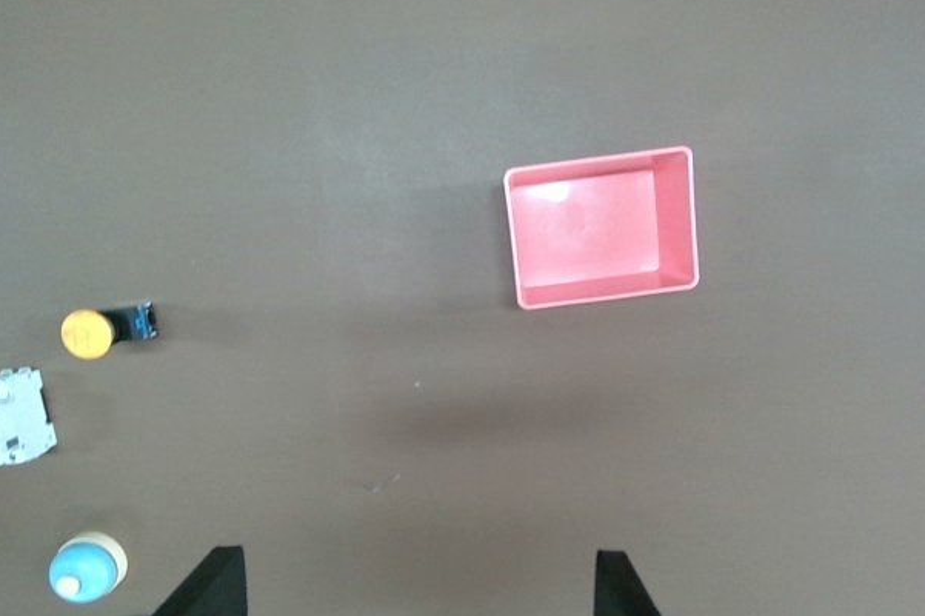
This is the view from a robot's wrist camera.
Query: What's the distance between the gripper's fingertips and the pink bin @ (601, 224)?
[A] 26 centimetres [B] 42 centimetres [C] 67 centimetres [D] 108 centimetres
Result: B
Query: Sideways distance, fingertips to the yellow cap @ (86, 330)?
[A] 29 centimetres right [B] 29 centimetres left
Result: B
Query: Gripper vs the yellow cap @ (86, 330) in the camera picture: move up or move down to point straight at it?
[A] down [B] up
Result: B
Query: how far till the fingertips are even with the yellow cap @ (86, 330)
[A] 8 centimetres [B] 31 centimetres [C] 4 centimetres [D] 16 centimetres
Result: B
